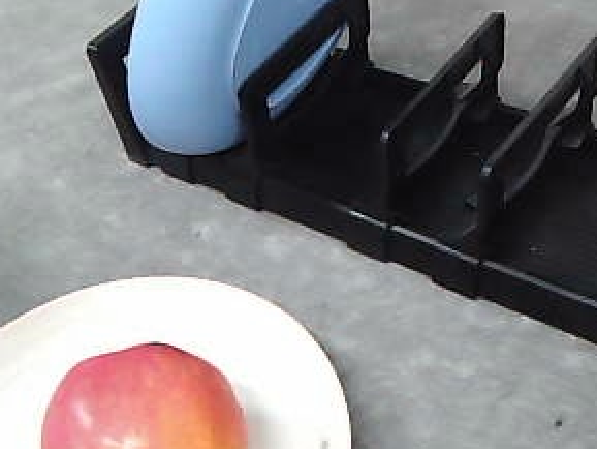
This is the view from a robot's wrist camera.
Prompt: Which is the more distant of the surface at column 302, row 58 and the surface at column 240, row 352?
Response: the surface at column 302, row 58

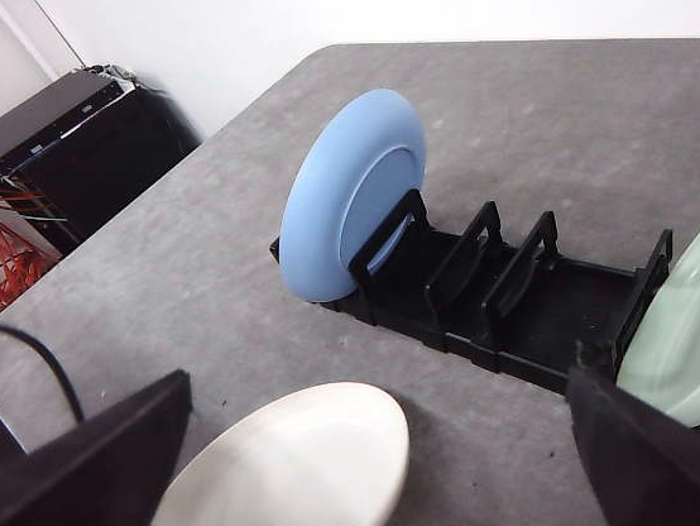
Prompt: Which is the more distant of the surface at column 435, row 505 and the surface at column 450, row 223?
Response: the surface at column 450, row 223

